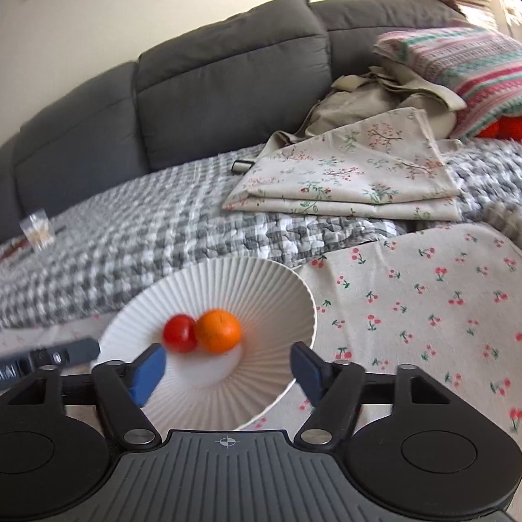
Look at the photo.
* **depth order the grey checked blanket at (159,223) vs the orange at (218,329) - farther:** the grey checked blanket
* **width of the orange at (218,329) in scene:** 0.041 meters
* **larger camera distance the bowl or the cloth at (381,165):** the cloth
